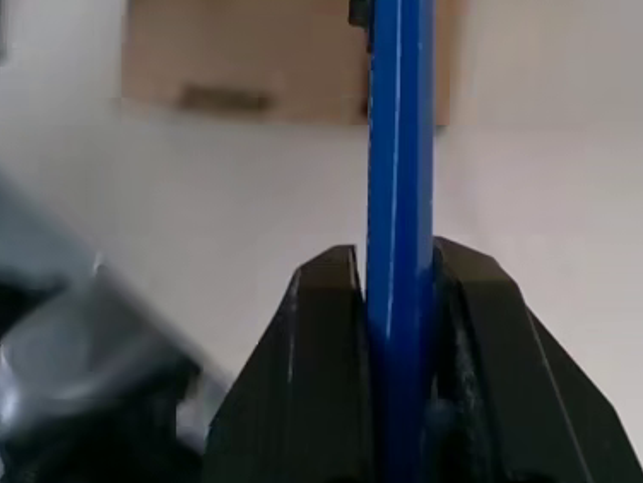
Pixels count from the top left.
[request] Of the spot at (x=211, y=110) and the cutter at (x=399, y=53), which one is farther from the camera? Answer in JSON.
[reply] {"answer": "spot at (x=211, y=110)"}
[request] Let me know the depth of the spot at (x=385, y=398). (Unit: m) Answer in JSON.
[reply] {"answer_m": 0.069}
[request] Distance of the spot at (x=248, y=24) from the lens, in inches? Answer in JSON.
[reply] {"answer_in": 7.7}
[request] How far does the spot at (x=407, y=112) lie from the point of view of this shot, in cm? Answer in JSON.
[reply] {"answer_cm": 7.3}
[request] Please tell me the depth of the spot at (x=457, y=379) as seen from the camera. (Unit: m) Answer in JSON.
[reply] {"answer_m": 0.068}
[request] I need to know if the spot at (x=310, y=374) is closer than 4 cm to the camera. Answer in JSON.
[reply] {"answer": false}
